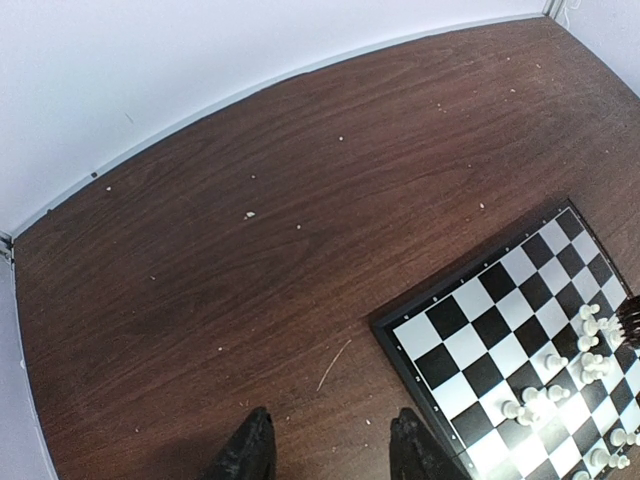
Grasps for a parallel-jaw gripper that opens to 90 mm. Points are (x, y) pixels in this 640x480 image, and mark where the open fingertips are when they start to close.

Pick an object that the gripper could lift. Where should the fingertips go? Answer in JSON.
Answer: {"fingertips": [[578, 384], [600, 344]]}

